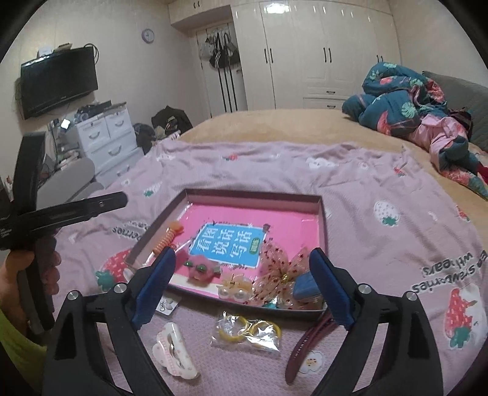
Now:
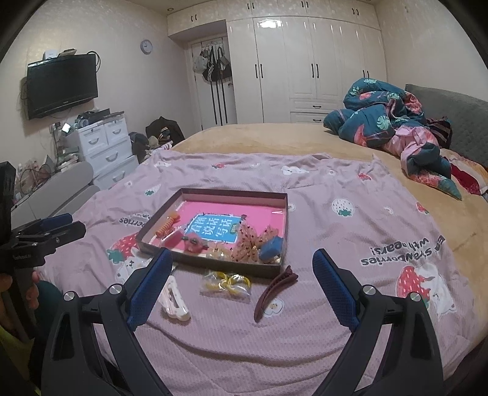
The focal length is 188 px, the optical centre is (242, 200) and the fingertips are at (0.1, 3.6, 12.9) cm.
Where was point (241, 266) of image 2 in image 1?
[268, 311]
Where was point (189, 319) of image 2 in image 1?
[199, 377]
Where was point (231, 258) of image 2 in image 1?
[254, 296]
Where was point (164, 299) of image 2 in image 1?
[164, 357]
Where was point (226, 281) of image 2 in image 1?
[248, 330]
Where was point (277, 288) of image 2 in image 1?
[315, 338]
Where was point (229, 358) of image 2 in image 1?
out of view
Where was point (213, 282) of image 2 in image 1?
[230, 329]
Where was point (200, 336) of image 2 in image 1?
out of view
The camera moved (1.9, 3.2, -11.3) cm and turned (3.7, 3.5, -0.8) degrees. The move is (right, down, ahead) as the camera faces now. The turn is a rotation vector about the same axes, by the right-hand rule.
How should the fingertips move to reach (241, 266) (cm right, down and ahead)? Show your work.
Same point in image 1: (268, 311)
Lens distortion: too large to triangulate
Depth by eye ≈ 29.2 cm
Right of the camera ≈ -0.2 cm
Down from the camera ≈ 10.7 cm
Offset = (right, down, depth) - fingertips = (-0.2, 10.7, 29.2) - (0.1, 3.6, 12.9) = (-0.3, 7.1, 16.3) cm
Is that point where the fingertips would close? no
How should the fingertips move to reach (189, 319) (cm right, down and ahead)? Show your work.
Same point in image 1: (199, 377)
Lens distortion: too large to triangulate
Depth by eye ≈ 23.2 cm
Right of the camera ≈ -7.9 cm
Down from the camera ≈ 17.9 cm
Offset = (right, down, depth) - fingertips = (-7.9, 17.9, 23.2) - (0.1, 3.6, 12.9) = (-8.0, 14.3, 10.3) cm
Is that point where the fingertips would close? no
